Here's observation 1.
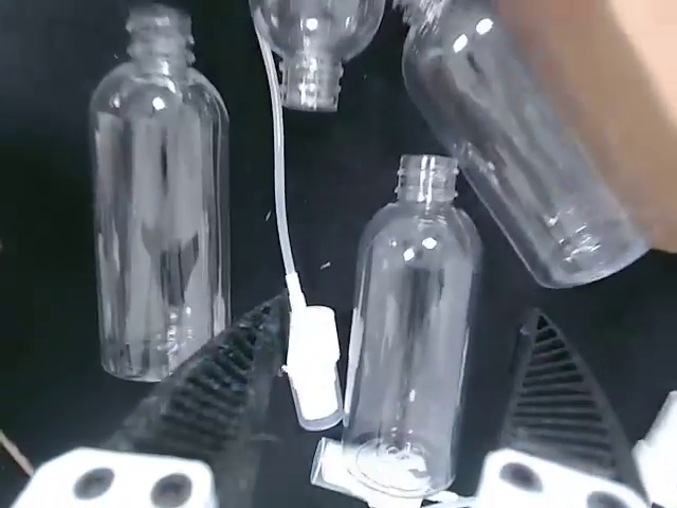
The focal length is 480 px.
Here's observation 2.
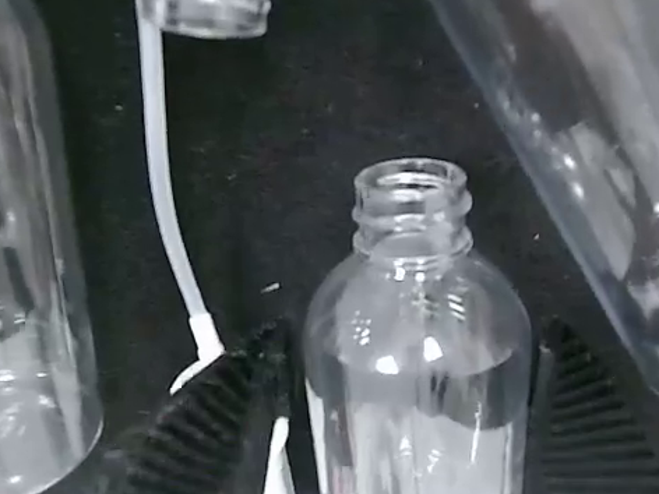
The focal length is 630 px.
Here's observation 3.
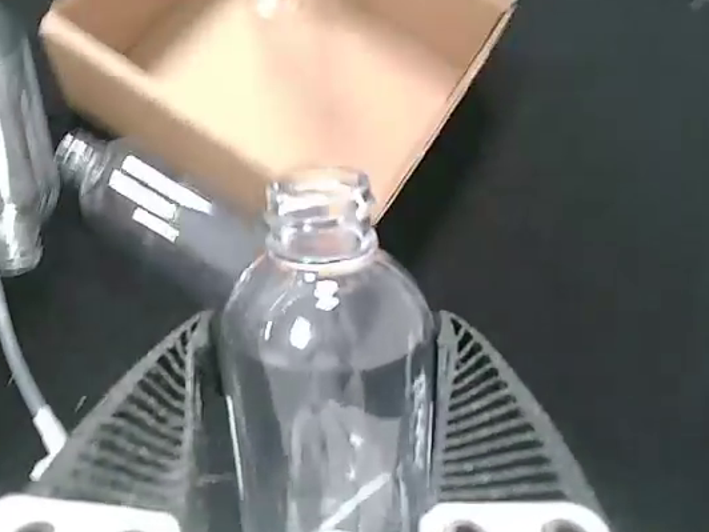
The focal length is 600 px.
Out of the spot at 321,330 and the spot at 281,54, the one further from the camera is the spot at 281,54.
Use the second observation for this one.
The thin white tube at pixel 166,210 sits 13.0 cm from the camera.
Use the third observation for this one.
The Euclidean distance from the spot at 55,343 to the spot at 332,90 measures 18.1 cm.
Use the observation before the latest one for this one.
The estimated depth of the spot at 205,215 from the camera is 13.4 cm.
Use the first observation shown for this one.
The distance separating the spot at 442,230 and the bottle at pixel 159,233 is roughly 9.4 cm.
